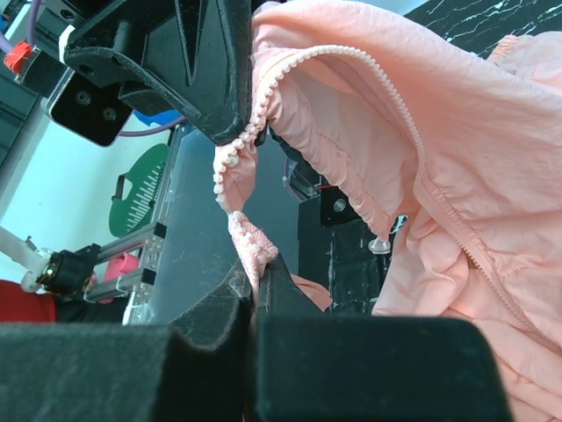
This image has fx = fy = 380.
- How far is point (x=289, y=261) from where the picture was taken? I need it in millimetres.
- 553 millimetres.
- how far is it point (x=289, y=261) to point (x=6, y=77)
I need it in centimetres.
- 229.2 centimetres.
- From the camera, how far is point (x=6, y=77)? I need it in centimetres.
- 207.2 centimetres.
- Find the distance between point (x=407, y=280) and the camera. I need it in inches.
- 15.0 inches.
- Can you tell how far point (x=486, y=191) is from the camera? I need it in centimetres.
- 26.3 centimetres.
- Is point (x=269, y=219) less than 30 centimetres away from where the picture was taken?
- No.
